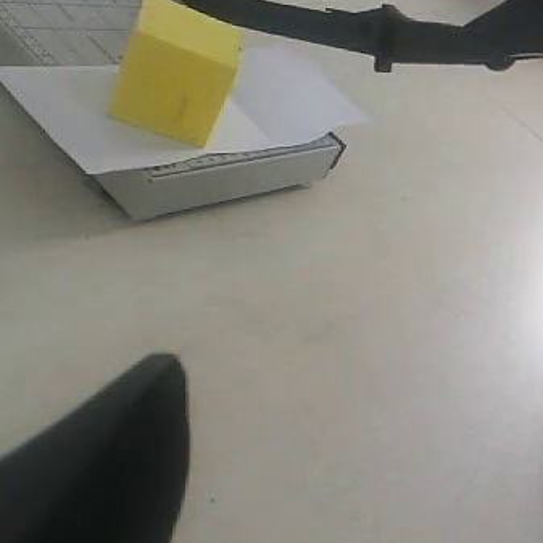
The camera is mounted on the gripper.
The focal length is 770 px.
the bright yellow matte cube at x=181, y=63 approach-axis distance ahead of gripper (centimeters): 36
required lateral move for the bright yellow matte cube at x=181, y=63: left
